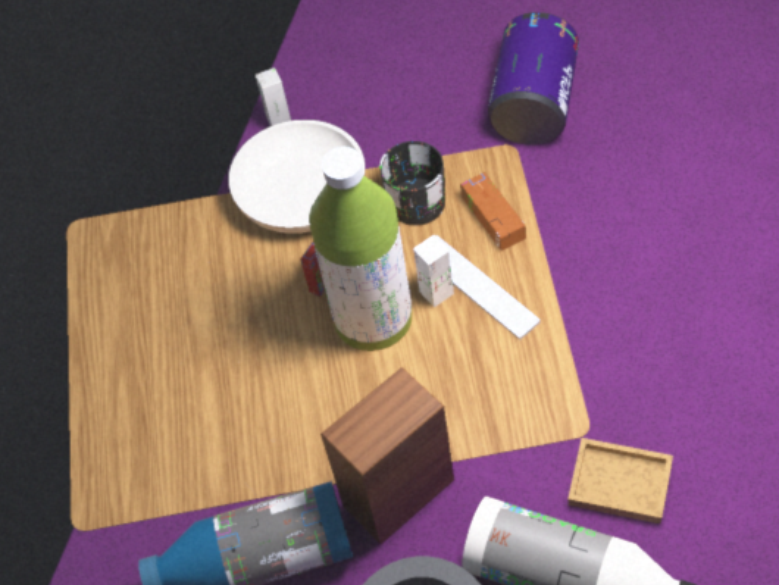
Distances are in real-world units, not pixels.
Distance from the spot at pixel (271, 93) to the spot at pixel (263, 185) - 9 cm
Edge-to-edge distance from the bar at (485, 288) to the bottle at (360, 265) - 4 cm
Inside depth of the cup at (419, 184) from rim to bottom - 5 cm
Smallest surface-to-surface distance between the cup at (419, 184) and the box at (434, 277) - 6 cm
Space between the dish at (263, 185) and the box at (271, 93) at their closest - 2 cm
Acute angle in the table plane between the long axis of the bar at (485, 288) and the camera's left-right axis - 48 deg
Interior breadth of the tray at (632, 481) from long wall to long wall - 5 cm
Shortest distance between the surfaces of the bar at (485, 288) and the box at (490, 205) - 3 cm
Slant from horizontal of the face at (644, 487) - 0 deg
